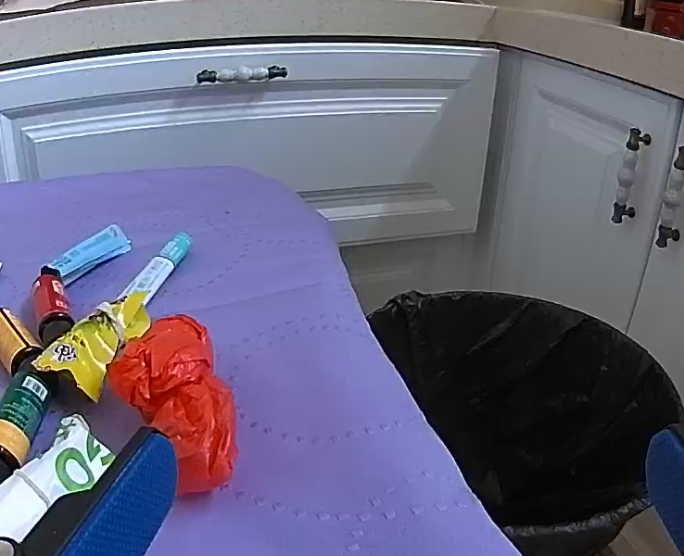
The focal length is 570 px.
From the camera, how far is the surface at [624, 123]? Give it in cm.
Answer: Maybe 61.6 cm.
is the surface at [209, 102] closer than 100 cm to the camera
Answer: yes
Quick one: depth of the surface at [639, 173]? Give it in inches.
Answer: Depth: 23.8 in.
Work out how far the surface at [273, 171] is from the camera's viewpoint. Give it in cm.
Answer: It's roughly 80.6 cm from the lens.
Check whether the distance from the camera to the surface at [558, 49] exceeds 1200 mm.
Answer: no
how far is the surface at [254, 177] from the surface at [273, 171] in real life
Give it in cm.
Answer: They're about 25.4 cm apart.
